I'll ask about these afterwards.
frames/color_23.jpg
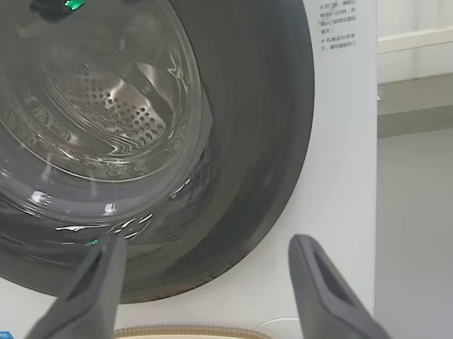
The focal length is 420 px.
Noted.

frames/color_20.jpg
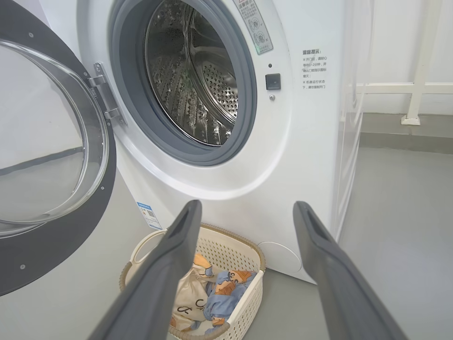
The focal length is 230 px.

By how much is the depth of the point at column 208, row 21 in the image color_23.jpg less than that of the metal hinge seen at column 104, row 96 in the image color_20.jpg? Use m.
0.216 m

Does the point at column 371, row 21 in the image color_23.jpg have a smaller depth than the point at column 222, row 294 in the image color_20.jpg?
yes

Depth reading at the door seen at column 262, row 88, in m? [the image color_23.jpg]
0.345 m

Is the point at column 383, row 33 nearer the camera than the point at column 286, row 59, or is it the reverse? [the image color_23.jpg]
the point at column 286, row 59

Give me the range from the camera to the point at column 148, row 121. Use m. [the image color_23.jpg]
0.452 m

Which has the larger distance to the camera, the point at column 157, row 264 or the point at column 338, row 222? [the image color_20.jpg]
the point at column 338, row 222

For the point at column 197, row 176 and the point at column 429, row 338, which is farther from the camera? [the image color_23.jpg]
the point at column 429, row 338

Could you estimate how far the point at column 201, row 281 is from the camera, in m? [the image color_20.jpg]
0.520 m

